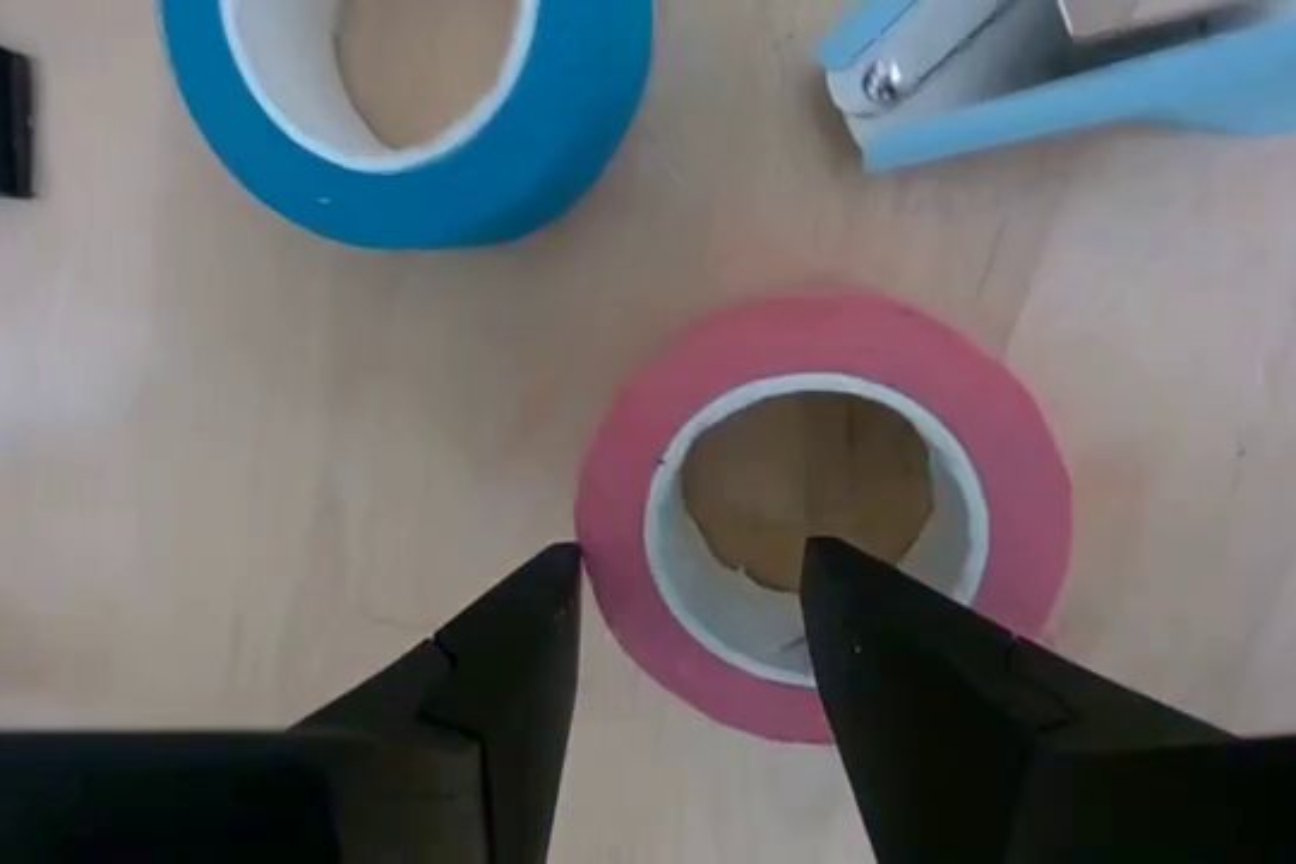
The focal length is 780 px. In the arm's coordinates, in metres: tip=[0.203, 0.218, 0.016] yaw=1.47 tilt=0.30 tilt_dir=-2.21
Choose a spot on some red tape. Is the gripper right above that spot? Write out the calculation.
Red tape: at (826, 514)
Where the gripper would land: (690, 569)
Gap right in the image ≈ 0.018 m
Gap up in the image ≈ 0.003 m
Image right, in the arm's axes = (cos(yaw), sin(yaw)) = (cos(1.47), sin(1.47)) = (0.101, 0.995)
Image up, in the arm's axes = (-sin(yaw), cos(yaw)) = (-0.995, 0.101)
Move = gap right × image right + gap up × image up = 0.018 × (0.101, 0.995) + 0.003 × (-0.995, 0.101) = (-0.001, 0.018) m
New position = tip + move = (0.203, 0.218) + (-0.001, 0.018) = (0.202, 0.236) m
Length of the move = √((-0.001)² + 0.018²) = 0.018 m
Lined up (within 0.02 m)? 0.018 < 0.02, so yes
